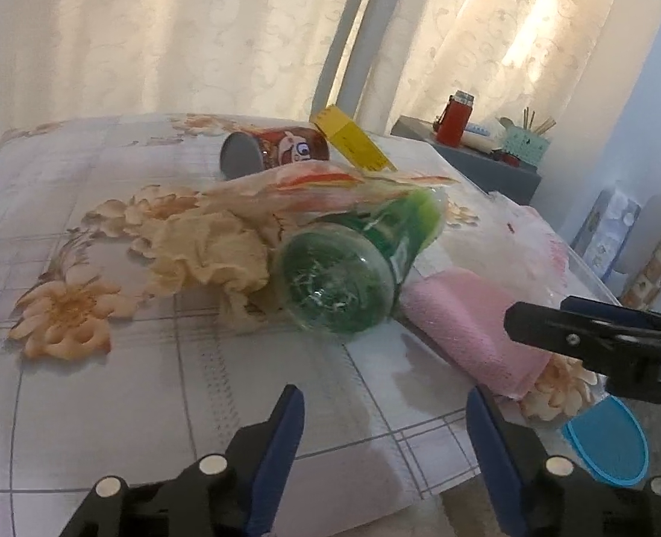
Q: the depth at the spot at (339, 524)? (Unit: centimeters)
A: 13.2 centimeters
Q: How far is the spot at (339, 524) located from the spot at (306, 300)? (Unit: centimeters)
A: 12.2 centimeters
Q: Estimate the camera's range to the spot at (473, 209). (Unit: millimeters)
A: 471 millimeters
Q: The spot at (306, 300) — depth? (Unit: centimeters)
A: 21.3 centimeters
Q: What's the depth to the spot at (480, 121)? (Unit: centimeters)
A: 135.2 centimeters
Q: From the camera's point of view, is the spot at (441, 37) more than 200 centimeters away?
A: no
